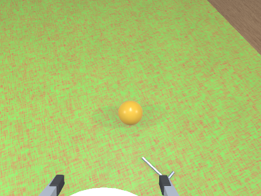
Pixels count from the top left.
Depth of the hex key located at (155, 169) from the viewer? (Unit: millimeters) No need to be exact. Roughly 423 mm
Distance between the hex key located at (155, 169) and the ball located at (130, 112) please
(Unit: millimeters) No need to be exact. Roughly 129 mm
What's the depth of the ball located at (130, 112) in this frame? (Unit: millimeters) No need to be exact. Roughly 437 mm
how much farther is point (154, 66) compared to point (147, 137)
(Unit: millimeters) No need to be exact. Roughly 112 mm
1000 mm: is point (181, 155) farther than that from the camera? Reply YES or NO. NO
Identify whichever of point (153, 174) and point (73, 69) lies farther from the camera. Point (73, 69)
